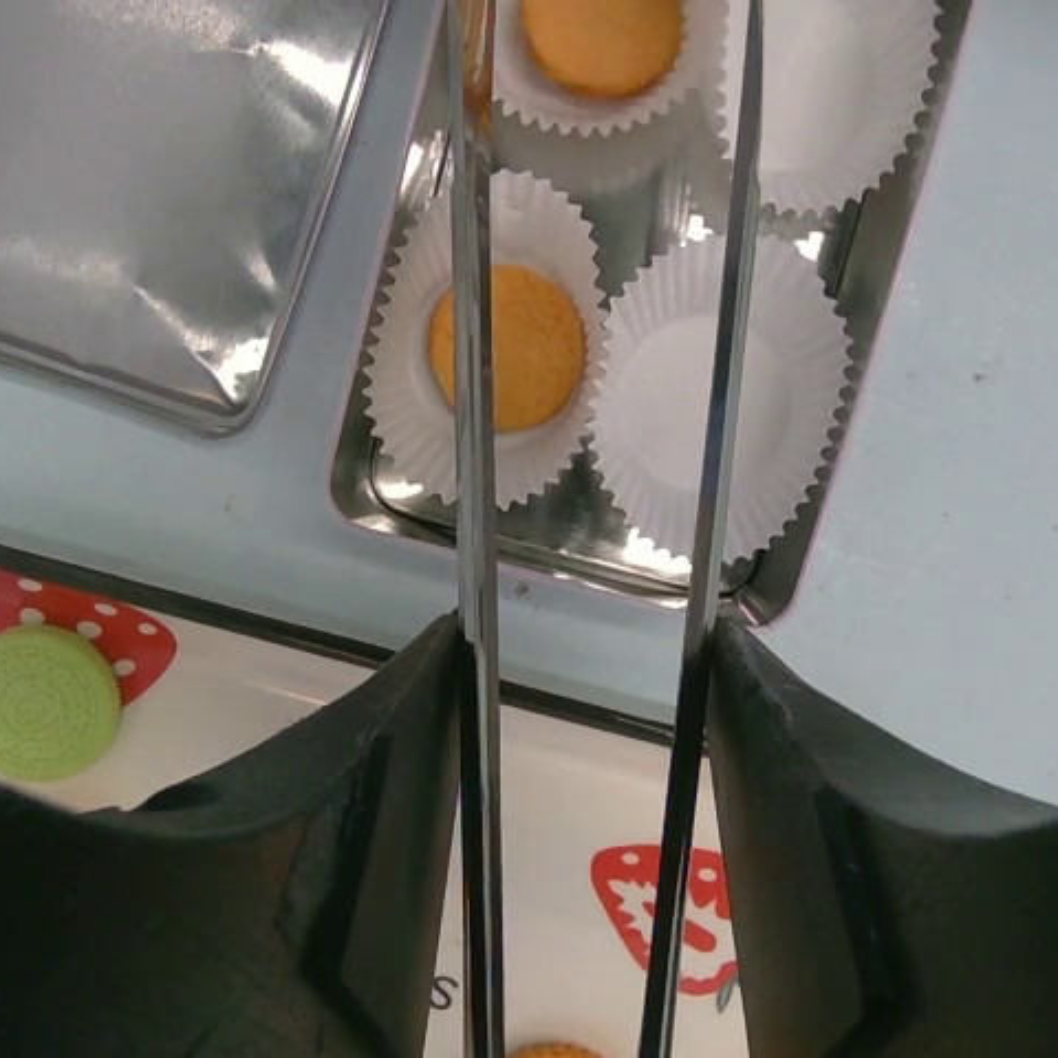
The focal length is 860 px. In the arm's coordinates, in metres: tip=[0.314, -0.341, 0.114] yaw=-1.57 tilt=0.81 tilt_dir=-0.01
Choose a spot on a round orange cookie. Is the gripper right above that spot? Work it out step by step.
Round orange cookie: pixel (605, 49)
Where the gripper would land: (586, 573)
Error right in the image ≈ 0.005 m
Error up in the image ≈ 0.134 m
Image right, in the arm's axes = (cos(yaw), sin(yaw)) = (cos(-1.57), sin(-1.57)) = (0.001, -1.000)
Image up, in the arm's axes = (-sin(yaw), cos(yaw)) = (1.000, 0.001)
Move = error right * image right + error up * image up = 0.005 * (0.001, -1.000) + 0.134 * (1.000, 0.001) = (0.134, -0.005) m
Target = tip + move = (0.314, -0.341) + (0.134, -0.005) = (0.448, -0.346) m
Distance to move = sqrt(0.134^2 + (-0.005)^2) = 0.134 m
Lined up (within 0.02 m)? 0.134 >= 0.02, so no
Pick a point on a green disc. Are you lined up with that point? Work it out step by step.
Green disc: pixel (38, 699)
Where the gripper would land: (586, 573)
Error right in the image ≈ -0.153 m
Error up in the image ≈ -0.034 m
Image right, in the arm's axes = (cos(yaw), sin(yaw)) = (cos(-1.57), sin(-1.57)) = (0.001, -1.000)
Image up, in the arm's axes = (-sin(yaw), cos(yaw)) = (1.000, 0.001)
Move = error right * image right + error up * image up = -0.153 * (0.001, -1.000) + (-0.034) * (1.000, 0.001) = (-0.034, 0.153) m
Target = tip + move = (0.314, -0.341) + (-0.034, 0.153) = (0.280, -0.188) m
Distance to move = sqrt((-0.034)^2 + 0.153^2) = 0.157 m
Lined up (within 0.02 m)? 0.157 >= 0.02, so no
